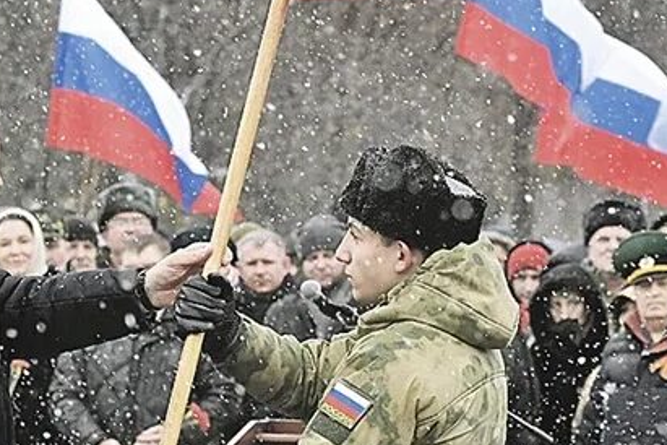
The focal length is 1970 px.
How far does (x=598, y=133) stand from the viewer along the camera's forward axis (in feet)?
38.4

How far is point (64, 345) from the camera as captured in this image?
4.93 m

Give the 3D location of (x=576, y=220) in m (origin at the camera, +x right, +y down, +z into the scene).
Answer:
(4.00, -0.04, 32.34)

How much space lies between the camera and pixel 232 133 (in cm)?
1906

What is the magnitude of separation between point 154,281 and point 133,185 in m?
5.41

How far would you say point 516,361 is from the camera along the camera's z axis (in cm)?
880

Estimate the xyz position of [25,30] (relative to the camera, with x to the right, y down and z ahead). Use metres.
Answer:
(-3.09, -1.93, 19.76)

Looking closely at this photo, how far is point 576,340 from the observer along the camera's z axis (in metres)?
9.25

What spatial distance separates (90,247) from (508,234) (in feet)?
14.8

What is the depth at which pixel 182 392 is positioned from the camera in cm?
465

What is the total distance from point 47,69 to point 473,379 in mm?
15281

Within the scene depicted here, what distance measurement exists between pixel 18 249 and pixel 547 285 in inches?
98.1

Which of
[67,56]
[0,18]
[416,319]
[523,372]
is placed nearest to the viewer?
[416,319]

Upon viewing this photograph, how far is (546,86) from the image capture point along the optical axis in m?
11.6

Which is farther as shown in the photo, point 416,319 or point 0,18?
point 0,18

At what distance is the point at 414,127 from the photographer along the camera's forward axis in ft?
64.7

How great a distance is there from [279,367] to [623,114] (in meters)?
6.96

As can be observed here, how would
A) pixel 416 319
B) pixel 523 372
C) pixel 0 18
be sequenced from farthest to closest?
pixel 0 18 → pixel 523 372 → pixel 416 319

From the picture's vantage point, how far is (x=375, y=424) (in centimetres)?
444

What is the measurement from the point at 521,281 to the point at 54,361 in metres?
2.57

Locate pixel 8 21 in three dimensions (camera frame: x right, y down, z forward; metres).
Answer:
(-3.24, -2.00, 19.73)

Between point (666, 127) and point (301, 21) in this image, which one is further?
point (301, 21)

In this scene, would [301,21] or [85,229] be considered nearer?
[85,229]
